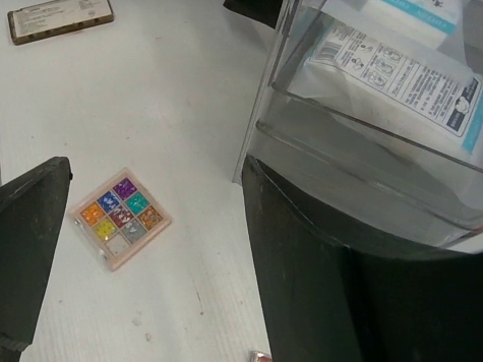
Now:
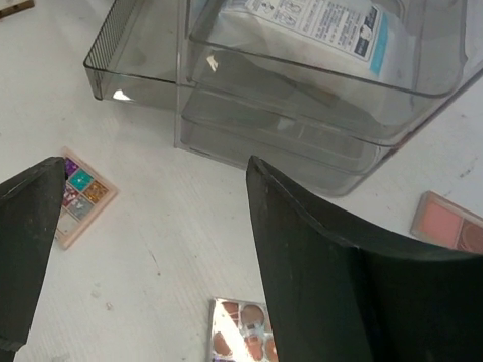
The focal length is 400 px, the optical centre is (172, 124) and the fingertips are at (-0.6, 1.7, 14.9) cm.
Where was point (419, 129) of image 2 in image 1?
out of view
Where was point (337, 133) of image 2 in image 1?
[412, 204]
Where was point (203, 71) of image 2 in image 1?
[279, 118]
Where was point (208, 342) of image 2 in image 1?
out of view
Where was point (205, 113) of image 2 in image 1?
[273, 158]
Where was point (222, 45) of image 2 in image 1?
[301, 97]
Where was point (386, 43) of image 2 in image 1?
out of view
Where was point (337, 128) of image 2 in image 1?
[413, 199]
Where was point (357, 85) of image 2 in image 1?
[446, 163]
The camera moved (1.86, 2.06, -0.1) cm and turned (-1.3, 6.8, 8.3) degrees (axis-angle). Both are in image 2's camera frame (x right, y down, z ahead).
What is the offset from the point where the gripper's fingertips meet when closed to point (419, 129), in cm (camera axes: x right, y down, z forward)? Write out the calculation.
Match in image 1: out of view, so can't triangulate
Depth by eye ≈ 26.7 cm
Right of the camera ≈ 16.7 cm
Down from the camera ≈ 0.4 cm
Offset = (right, down, depth) - fingertips = (16.7, 0.4, 26.7) - (-0.6, 1.7, 14.9) = (17.3, -1.3, 11.8) cm
Between the fingers? no
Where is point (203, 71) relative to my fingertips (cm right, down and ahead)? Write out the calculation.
Match in image 1: (279, 118)
Lens distortion: small
Corrected for the turn = (279, 118) rotated by (1.3, -6.8, -8.3) degrees = (227, 98)
Parallax in y = 98 - 71 = 27 px
Pixels from centre = 98 - 124 = -26 px
Depth = (focal length * move down - pixels from centre * move ahead) / parallax = (400 * 2.06 - (-26) * (-0.1)) / 27 = (824 - 2.6) / 27 = 821.4 / 27 = 30.4 cm
Right of the camera = (x - centre x) * depth / focal length = (203 - 172) * 30.4 / 400 = 2.4 cm
Down from the camera = (y - centre y) * depth / focal length = (71 - 124) * 30.4 / 400 = -4.0 cm
Offset = (right, down, depth) - fingertips = (2.4, -4.0, 30.4) - (-0.6, 1.7, 14.9) = (3.0, -5.7, 15.5) cm
Between the fingers? no
